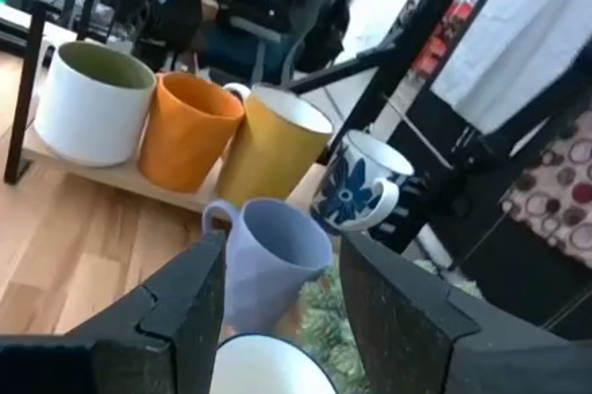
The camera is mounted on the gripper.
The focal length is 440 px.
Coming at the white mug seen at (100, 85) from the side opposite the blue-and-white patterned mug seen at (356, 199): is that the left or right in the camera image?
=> left
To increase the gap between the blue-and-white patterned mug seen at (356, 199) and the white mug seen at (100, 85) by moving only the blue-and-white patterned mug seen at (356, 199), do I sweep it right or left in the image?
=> right
